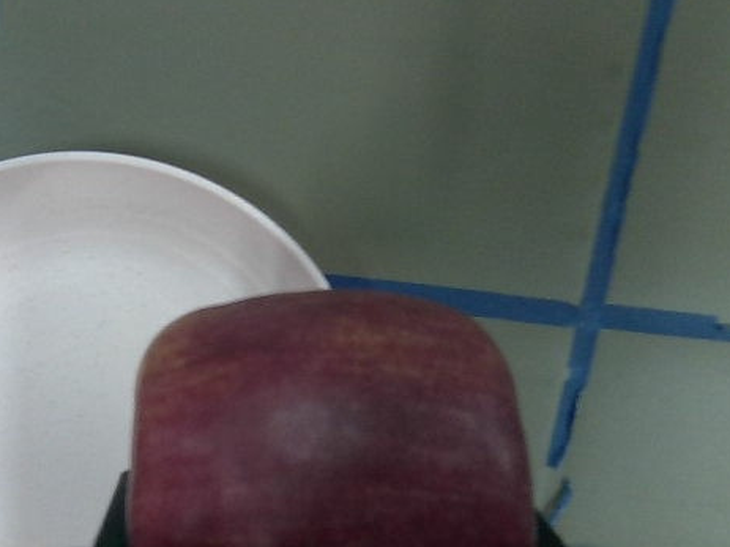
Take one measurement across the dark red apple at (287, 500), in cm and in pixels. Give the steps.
True size: about 7.0 cm
Edges: (130, 500), (530, 500)
Apparent size = 530 - 130 = 400 px
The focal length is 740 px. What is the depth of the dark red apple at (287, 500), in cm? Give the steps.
Depth = focal length * true size / apparent size = 740 * 7.0 / 400 = 12.9 cm
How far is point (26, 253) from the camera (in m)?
0.256
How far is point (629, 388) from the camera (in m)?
0.294
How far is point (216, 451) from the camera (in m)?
0.127
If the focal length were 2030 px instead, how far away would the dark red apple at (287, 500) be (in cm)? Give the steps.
Depth = focal length * true size / apparent size = 2030 * 7.0 / 400 = 35.5 cm
